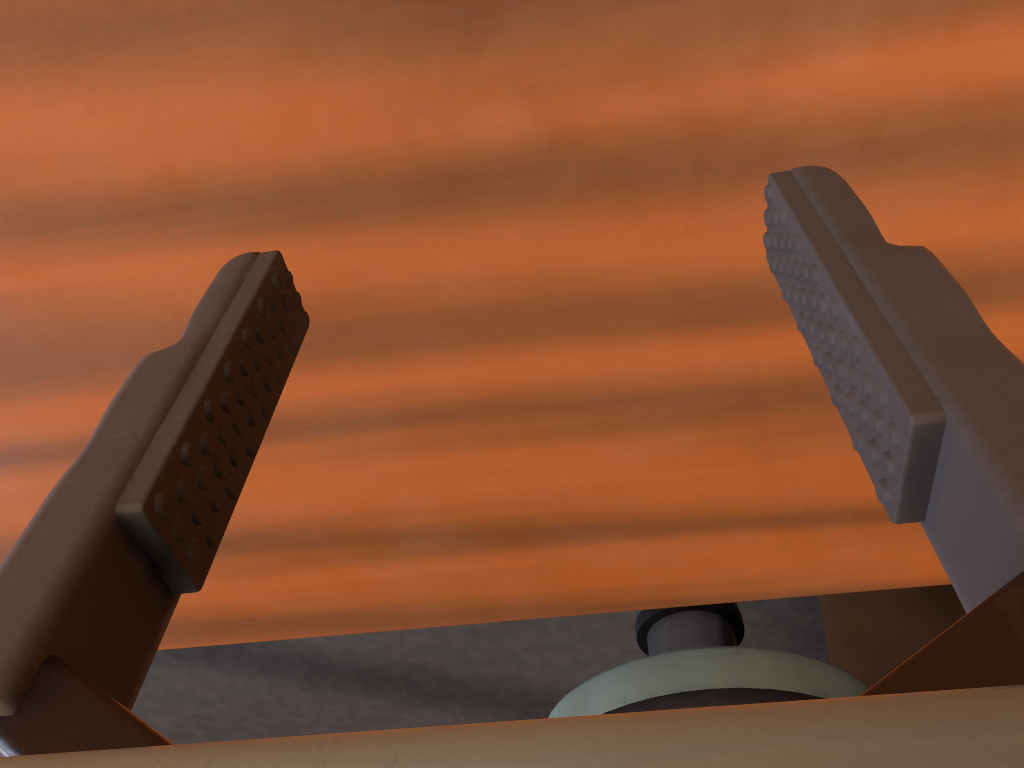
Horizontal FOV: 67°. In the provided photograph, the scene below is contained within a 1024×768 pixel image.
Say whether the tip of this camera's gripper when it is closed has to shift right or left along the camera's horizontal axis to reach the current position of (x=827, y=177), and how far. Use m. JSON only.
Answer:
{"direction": "right", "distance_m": 0.046}

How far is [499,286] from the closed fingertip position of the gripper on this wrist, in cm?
10.9

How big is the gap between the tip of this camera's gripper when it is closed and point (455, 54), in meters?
0.092

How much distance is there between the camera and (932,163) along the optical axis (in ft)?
0.701

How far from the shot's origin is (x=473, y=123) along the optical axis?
210mm

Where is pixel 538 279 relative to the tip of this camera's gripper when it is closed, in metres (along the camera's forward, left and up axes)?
(0.107, -0.006, 0.010)

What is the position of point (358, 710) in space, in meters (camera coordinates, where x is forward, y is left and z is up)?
(2.306, 0.455, -0.969)

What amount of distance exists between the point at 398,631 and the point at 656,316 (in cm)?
195.4

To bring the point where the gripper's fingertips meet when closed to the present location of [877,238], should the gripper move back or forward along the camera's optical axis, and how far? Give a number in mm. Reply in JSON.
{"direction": "back", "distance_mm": 31}

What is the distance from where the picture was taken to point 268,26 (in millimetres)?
196

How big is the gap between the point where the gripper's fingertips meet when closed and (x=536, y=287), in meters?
0.109

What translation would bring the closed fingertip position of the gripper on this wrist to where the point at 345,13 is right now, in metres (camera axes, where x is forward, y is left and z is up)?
(0.061, 0.043, 0.070)

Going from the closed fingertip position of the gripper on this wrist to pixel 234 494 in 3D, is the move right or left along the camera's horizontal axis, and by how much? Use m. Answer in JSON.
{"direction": "left", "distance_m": 0.039}

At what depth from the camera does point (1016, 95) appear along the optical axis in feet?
0.662

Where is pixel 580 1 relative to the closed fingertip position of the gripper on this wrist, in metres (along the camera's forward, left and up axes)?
(0.058, -0.015, 0.071)

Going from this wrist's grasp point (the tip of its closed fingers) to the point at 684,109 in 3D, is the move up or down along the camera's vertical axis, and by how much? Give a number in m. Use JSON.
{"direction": "up", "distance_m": 0.050}

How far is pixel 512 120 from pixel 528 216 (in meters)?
0.029

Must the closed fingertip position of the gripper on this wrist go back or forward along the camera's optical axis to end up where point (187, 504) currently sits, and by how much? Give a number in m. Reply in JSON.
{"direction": "back", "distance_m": 0.038}

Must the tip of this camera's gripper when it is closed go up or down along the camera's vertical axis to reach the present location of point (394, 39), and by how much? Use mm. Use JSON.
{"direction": "up", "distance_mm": 65}

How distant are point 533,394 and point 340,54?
123mm
